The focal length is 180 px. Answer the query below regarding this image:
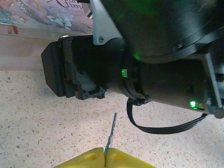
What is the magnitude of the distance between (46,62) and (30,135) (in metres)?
0.100

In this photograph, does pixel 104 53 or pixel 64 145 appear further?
pixel 64 145

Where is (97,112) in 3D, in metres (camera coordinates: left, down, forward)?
(0.025, 0.048, 0.303)

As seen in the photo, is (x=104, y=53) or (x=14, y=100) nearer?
(x=104, y=53)

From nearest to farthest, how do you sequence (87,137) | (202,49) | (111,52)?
1. (202,49)
2. (111,52)
3. (87,137)

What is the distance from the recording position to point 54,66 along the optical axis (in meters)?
0.184

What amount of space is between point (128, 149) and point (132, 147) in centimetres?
1.2

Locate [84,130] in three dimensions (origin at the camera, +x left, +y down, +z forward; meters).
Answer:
(0.043, 0.072, 0.267)

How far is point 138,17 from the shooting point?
0.081 m

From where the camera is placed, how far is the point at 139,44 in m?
0.093

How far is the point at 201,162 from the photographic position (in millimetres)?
364

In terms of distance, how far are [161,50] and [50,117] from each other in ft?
0.683

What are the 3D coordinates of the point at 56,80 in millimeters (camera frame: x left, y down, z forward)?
(60, -4, 188)

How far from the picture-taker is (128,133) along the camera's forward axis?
31.0 cm

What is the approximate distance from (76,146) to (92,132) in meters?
0.036

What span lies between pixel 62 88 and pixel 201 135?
0.371 metres

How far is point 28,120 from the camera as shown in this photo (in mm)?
232

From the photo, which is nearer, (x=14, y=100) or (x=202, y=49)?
(x=202, y=49)

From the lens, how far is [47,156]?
217mm

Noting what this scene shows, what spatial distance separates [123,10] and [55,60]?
0.394 ft

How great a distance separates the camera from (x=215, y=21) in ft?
0.287

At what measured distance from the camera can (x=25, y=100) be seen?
0.247 m

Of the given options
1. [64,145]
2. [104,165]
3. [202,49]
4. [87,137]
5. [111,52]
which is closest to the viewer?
[104,165]
